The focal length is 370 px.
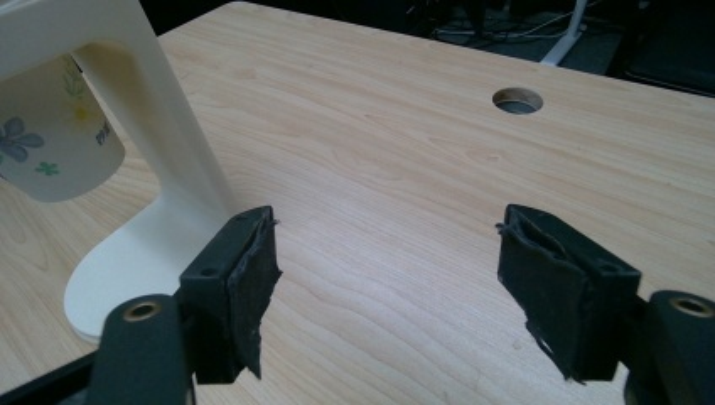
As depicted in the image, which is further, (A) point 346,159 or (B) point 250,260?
(A) point 346,159

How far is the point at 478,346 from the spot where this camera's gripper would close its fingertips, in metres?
0.15

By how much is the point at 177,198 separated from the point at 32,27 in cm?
17.2

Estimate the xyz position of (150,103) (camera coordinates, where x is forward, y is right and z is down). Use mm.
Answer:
(193, -109, -52)

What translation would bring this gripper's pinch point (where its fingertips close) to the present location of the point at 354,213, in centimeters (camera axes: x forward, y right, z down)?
(18.6, -1.0, 0.3)

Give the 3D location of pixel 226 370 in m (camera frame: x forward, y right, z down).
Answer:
(0.070, -0.025, 0.032)

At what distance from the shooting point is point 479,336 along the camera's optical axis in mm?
223

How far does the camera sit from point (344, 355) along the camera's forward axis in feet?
0.73

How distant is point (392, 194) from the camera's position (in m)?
0.31

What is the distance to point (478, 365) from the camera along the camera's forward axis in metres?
0.21

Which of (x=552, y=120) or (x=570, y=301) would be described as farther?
(x=552, y=120)

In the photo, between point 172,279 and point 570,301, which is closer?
point 570,301

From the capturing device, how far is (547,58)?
1599mm

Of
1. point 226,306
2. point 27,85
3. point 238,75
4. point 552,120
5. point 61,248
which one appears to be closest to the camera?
point 226,306

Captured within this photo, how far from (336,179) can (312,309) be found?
12.3 cm

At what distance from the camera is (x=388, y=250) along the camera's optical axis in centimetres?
27.1

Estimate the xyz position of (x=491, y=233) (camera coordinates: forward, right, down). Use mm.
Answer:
(273, 100, 24)

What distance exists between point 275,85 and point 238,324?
420mm

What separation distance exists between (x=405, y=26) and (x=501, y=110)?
149.1 cm

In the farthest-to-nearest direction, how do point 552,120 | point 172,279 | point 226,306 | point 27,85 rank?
point 552,120
point 172,279
point 27,85
point 226,306

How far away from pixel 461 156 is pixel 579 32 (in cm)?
185.8

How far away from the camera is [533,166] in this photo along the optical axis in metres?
0.32

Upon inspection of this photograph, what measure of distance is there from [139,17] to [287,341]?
0.19 metres

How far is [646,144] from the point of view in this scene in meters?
0.32

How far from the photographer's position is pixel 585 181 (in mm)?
299

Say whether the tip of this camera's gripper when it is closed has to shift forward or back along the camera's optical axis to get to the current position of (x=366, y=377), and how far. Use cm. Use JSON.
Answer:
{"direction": "forward", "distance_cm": 10.1}

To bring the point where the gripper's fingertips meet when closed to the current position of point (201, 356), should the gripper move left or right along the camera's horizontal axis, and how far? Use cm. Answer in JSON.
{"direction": "left", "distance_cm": 3.9}
